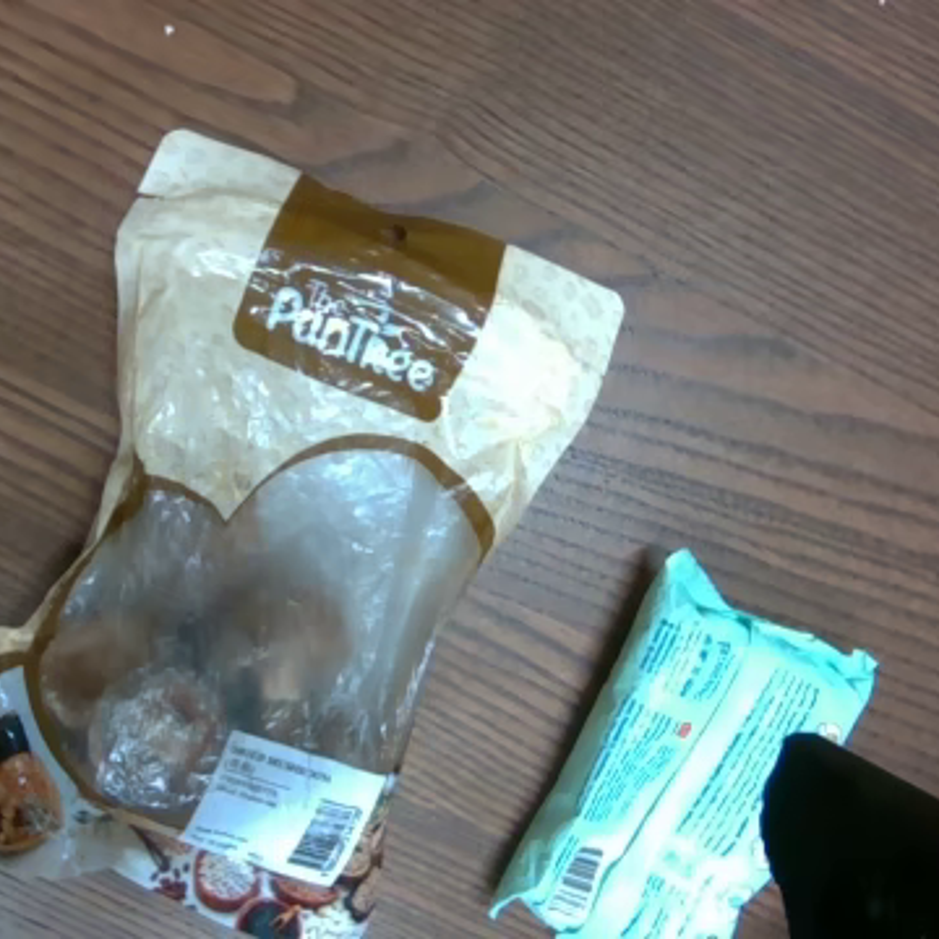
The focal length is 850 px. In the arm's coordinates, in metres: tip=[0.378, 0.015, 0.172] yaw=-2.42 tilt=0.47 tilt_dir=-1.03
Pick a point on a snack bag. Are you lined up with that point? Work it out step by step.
Snack bag: at (366, 353)
Where the gripper would land: (303, 592)
Offset right in the picture ≈ 0.018 m
Offset up in the picture ≈ 0.071 m
Picture right, in the arm's axes = (cos(yaw), sin(yaw)) = (cos(-2.42), sin(-2.42)) = (-0.751, -0.661)
Picture up, in the arm's axes = (-sin(yaw), cos(yaw)) = (0.661, -0.751)
Move = offset right × picture right + offset up × picture up = 0.018 × (-0.751, -0.661) + 0.071 × (0.661, -0.751) = (0.033, -0.065) m
Goal = tip + move = (0.378, 0.015) + (0.033, -0.065) = (0.411, -0.050) m
Length of the move = √(0.033² + (-0.065)²) = 0.073 m
Lined up (within 0.02 m)? 0.073 ≥ 0.02, so no
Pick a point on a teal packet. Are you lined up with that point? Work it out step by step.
Teal packet: at (640, 864)
Where the gripper would land: (303, 592)
Offset right in the picture ≈ 0.106 m
Offset up in the picture ≈ -0.087 m
Picture right, in the arm's axes = (cos(yaw), sin(yaw)) = (cos(-2.42), sin(-2.42)) = (-0.751, -0.661)
Picture up, in the arm's axes = (-sin(yaw), cos(yaw)) = (0.661, -0.751)
Move = offset right × picture right + offset up × picture up = 0.106 × (-0.751, -0.661) + (-0.087) × (0.661, -0.751) = (-0.137, -0.005) m
Goal = tip + move = (0.378, 0.015) + (-0.137, -0.005) = (0.241, 0.010) m
Length of the move = √((-0.137)² + (-0.005)²) = 0.137 m
Lined up (within 0.02 m)? 0.137 ≥ 0.02, so no
